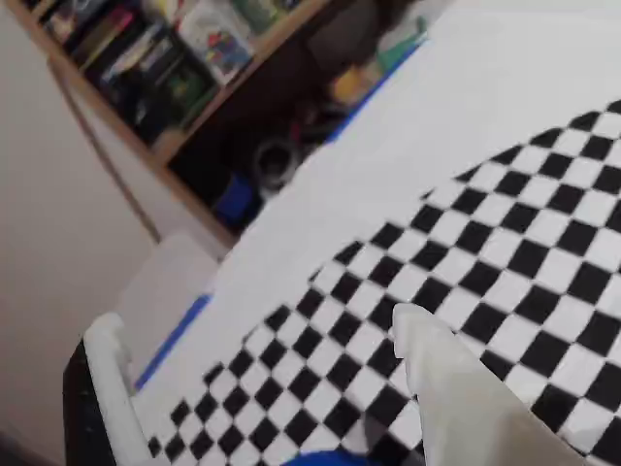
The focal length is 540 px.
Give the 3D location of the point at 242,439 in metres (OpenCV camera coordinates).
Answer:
(-0.068, 0.134, 0.311)

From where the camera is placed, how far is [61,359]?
3.496 ft

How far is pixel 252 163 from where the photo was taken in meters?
1.07

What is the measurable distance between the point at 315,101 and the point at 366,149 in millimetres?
800

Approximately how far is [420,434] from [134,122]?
0.77 m

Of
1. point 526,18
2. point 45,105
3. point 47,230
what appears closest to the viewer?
point 526,18

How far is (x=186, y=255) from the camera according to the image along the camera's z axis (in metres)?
0.96

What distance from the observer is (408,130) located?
1.328ft

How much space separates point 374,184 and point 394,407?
17.5 centimetres

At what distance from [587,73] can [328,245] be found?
22.4 centimetres

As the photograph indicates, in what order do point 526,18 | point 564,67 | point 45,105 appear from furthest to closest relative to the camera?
point 45,105, point 526,18, point 564,67

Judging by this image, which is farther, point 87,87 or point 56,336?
point 56,336

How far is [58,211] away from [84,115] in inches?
8.46

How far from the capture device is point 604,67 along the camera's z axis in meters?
0.32

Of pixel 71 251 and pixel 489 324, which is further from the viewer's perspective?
pixel 71 251

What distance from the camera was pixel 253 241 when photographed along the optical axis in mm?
437

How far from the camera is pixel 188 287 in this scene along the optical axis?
0.89 metres

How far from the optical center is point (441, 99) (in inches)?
16.00

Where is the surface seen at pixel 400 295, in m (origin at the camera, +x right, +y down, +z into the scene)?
(0.030, 0.038, 0.307)

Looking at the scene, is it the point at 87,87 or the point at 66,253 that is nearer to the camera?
the point at 87,87

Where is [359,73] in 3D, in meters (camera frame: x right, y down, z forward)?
(0.023, -0.347, 1.148)

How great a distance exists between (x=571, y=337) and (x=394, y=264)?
129 millimetres

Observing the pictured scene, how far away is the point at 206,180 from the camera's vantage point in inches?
43.54
